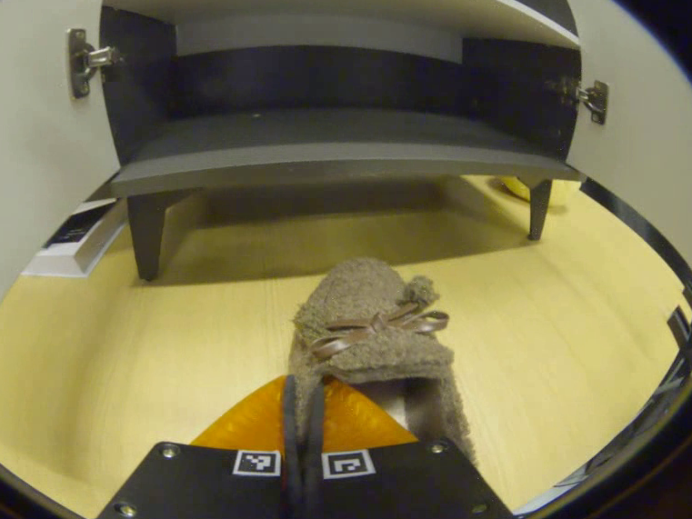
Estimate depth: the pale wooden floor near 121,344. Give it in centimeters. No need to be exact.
Its depth is about 19 cm.

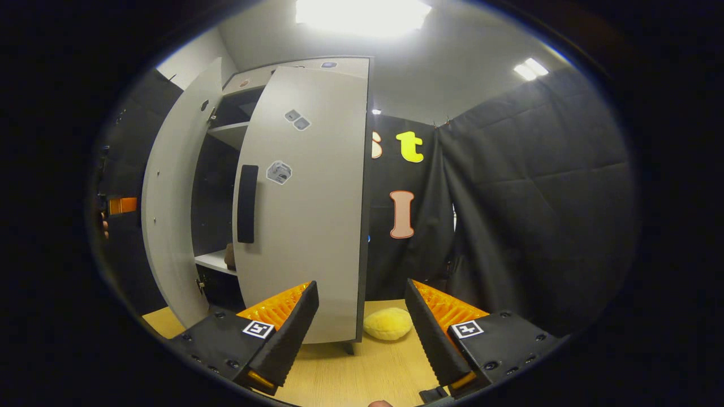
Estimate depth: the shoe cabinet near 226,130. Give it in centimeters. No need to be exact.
Its depth is about 39 cm.

